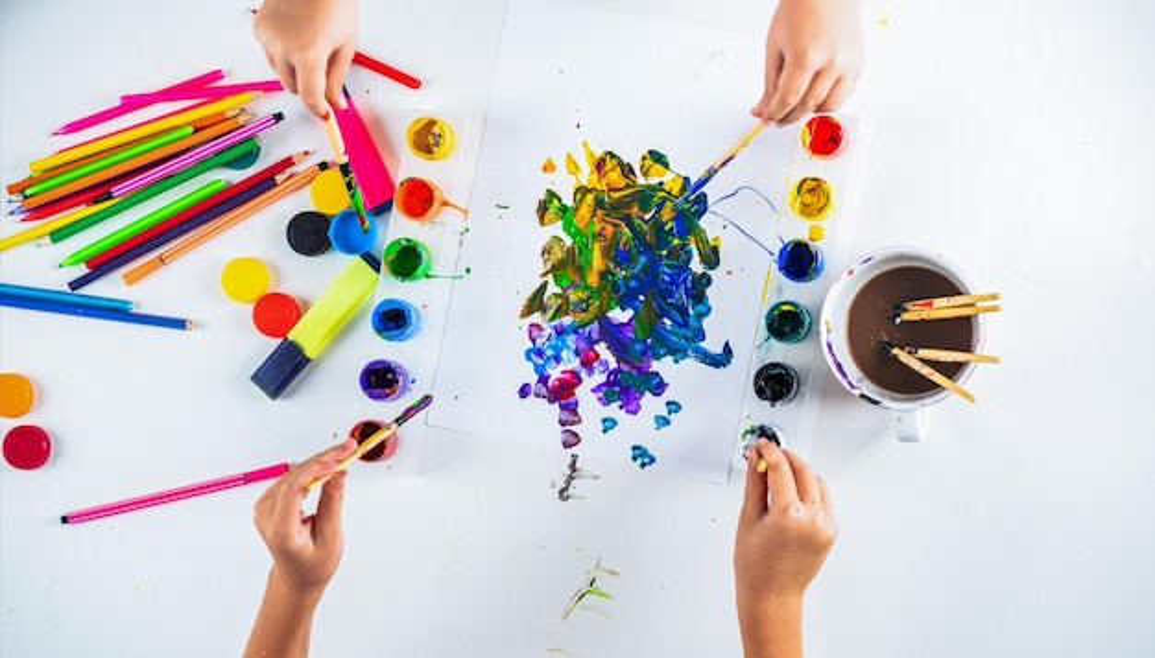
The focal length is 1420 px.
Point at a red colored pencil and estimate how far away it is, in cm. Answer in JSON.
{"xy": [196, 209], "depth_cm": 97.5}
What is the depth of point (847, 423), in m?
0.938
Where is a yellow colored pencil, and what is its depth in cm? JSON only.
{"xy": [139, 131], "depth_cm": 97.8}
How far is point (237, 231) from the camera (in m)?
0.976
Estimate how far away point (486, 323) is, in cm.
95.1
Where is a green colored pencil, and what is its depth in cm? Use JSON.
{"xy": [150, 192], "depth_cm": 97.7}
